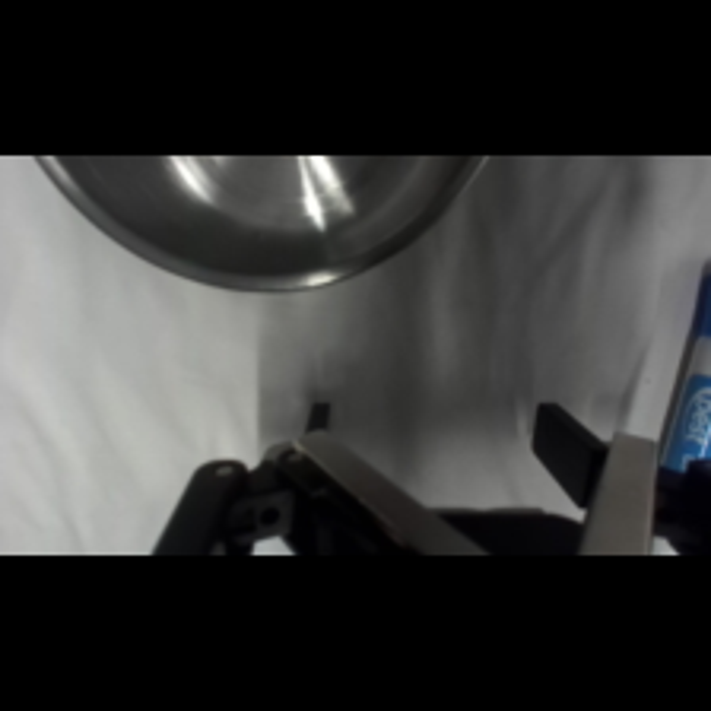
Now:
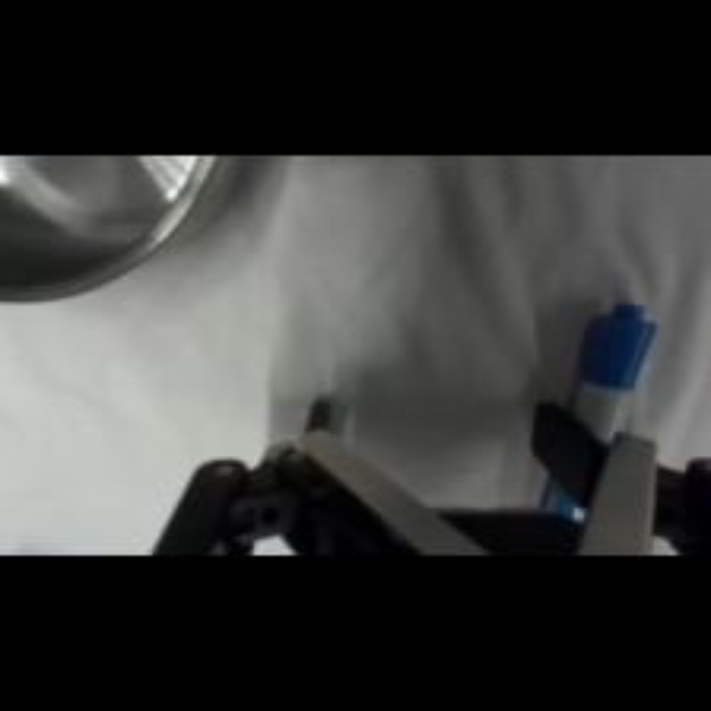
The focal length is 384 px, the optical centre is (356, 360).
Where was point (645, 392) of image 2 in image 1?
out of view
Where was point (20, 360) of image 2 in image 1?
[188, 359]
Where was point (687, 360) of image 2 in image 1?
out of view
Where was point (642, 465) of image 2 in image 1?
on the gripper
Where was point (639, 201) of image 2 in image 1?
out of view
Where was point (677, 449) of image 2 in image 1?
out of view
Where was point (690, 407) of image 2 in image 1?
out of view
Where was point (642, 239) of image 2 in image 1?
out of view
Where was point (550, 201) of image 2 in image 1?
out of view
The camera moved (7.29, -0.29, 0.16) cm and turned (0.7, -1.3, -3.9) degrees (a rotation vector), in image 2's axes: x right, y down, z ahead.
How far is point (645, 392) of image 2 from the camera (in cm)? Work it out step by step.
Same point in image 1: out of view, so can't triangulate
Estimated depth ≈ 14.6 cm
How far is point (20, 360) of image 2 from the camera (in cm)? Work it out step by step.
Same point in image 1: (188, 359)
Lens distortion: small
Without the rotation = (188, 359) rotated by (-0.7, 1.3, 3.9) degrees = (199, 353)
Parallax in x = 199 - 20 = 179 px
Pixels from centre = 199 - 356 = -157 px
Depth = (focal length · move right - pixels from centre · move ahead) / parallax = (384 · 7.29 - (-157) · 0.16) / 179 = (2799.36 - (-25.12)) / 179 = 2824.48 / 179 = 15.8 cm
